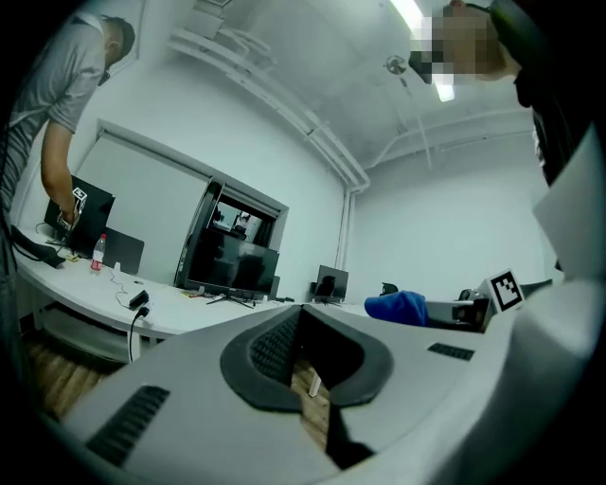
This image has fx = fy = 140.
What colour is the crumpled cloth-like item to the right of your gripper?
The crumpled item is blue.

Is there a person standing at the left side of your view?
Yes, a person is standing at the left, leaning over the desk.

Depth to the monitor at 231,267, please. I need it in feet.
Approximately 3.0 feet.

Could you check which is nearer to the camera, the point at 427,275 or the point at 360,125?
Pretty sure it's the point at 427,275.

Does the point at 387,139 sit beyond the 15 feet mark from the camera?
No

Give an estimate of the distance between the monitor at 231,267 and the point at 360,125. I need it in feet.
I'd say 9.0 feet.

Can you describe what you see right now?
A fisheye view past my gripper shows a white-walled room with screens along white desks, a person reaching over a desk on the left, another person at the upper right with a blurred face, and a black-and-white square marker on the right.

